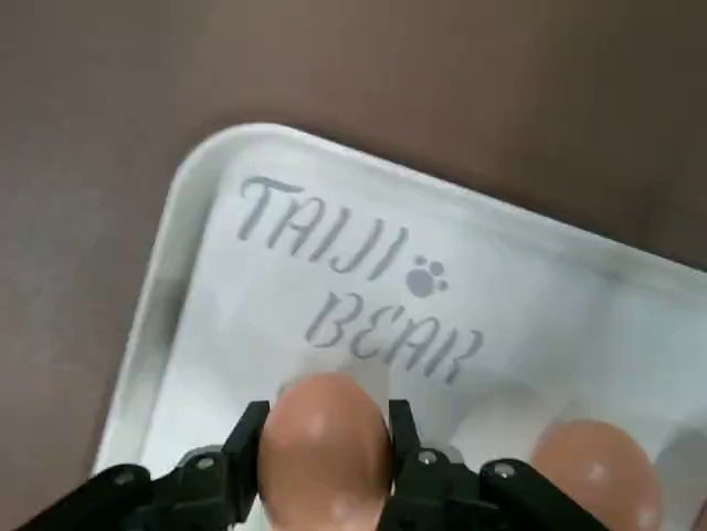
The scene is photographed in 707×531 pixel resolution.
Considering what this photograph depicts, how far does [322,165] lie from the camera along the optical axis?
0.157 metres

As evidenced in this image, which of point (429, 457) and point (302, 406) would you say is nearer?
point (429, 457)

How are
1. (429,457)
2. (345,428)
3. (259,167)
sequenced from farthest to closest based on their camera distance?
1. (259,167)
2. (345,428)
3. (429,457)

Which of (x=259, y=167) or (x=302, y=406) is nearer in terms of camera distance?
(x=302, y=406)

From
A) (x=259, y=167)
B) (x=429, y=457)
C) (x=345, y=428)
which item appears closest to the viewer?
(x=429, y=457)

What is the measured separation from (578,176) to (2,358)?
0.234m

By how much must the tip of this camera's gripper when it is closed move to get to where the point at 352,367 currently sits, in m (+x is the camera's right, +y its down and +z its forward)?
(0.008, -0.016, 0.011)

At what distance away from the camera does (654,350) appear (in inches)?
6.70

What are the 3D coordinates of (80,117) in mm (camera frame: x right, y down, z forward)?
(-101, -55, 157)

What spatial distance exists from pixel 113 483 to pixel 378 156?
12.9 cm

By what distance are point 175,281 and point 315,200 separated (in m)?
0.061

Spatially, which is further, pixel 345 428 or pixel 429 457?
pixel 345 428

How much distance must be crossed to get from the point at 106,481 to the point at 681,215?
0.210 metres

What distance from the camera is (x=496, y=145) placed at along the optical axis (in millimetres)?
162

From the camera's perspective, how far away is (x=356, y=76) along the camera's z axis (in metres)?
0.158

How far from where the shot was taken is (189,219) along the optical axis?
157 millimetres

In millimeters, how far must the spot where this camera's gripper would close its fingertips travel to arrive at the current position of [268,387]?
28

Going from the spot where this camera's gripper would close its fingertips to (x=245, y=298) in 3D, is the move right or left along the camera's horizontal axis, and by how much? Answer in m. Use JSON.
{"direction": "left", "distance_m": 0.033}

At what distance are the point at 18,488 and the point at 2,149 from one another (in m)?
0.133

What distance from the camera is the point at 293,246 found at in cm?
16.0

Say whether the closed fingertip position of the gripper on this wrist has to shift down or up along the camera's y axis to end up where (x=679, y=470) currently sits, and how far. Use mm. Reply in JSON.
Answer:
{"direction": "down", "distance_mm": 30}

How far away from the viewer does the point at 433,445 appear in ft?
0.365

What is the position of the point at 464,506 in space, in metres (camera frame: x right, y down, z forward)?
(0.025, 0.054, 0.096)

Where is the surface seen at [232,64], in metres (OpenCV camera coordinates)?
(-0.045, -0.074, 0.156)

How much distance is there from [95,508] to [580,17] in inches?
8.32

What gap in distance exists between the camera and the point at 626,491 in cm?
13.9

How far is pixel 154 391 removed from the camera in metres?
0.165
